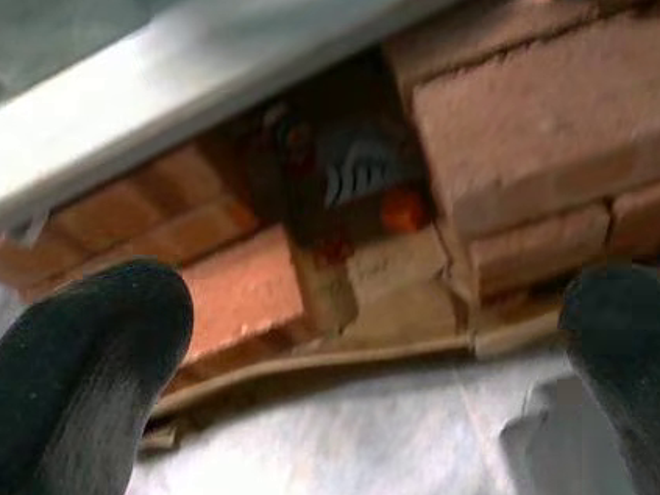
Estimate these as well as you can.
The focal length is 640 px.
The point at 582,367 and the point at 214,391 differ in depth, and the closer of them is the point at 582,367.
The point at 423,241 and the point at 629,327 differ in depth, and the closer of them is the point at 629,327.
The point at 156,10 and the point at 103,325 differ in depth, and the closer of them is the point at 103,325.
